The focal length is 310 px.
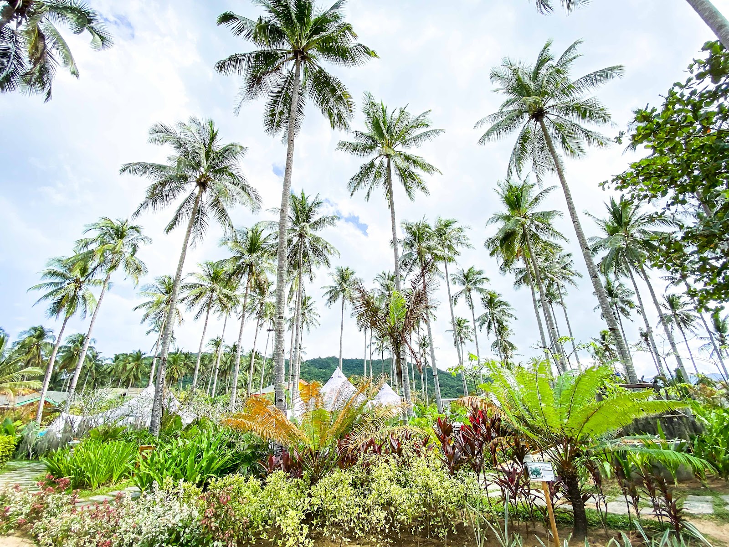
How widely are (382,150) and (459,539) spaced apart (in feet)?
49.3

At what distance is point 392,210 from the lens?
51.8 feet

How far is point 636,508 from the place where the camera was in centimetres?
340

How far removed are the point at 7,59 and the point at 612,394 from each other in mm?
16592

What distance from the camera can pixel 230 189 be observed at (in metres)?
14.2

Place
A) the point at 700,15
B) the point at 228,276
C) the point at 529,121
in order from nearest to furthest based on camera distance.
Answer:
1. the point at 700,15
2. the point at 529,121
3. the point at 228,276

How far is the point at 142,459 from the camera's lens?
6.07 meters

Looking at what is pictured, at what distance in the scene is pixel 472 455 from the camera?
13.7ft

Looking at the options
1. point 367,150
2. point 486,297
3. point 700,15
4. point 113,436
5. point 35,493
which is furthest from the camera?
point 486,297

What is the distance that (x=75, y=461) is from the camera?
6074 mm

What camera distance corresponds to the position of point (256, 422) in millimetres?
5332

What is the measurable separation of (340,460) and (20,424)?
1666 centimetres

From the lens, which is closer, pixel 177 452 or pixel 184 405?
pixel 177 452

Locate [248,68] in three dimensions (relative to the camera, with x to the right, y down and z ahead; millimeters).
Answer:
(-3827, -6800, 10266)

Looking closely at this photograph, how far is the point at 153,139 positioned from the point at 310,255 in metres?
10.4

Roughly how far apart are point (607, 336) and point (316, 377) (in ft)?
144

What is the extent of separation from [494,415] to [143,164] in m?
15.6

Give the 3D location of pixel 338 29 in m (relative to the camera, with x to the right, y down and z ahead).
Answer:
(-0.79, -7.50, 9.54)

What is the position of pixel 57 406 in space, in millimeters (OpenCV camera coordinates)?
(-17481, 7555, 17625)

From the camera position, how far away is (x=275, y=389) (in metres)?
7.01

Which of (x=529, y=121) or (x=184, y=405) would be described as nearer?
(x=529, y=121)

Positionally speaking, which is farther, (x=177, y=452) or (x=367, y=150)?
(x=367, y=150)

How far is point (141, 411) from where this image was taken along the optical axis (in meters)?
14.3
